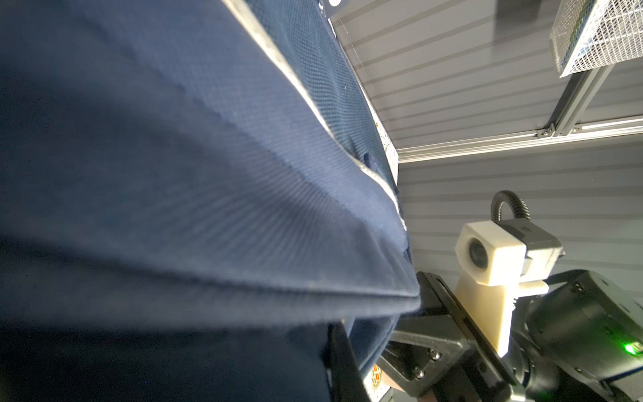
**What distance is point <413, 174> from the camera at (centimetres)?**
roughly 83.1 centimetres

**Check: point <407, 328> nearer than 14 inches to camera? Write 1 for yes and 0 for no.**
1

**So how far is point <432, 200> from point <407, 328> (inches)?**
roughly 27.3 inches

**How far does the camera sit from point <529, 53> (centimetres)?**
roughly 45.7 centimetres

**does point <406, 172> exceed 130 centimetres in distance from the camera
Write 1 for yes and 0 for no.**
0

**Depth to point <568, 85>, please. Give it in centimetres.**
roughly 50.7 centimetres

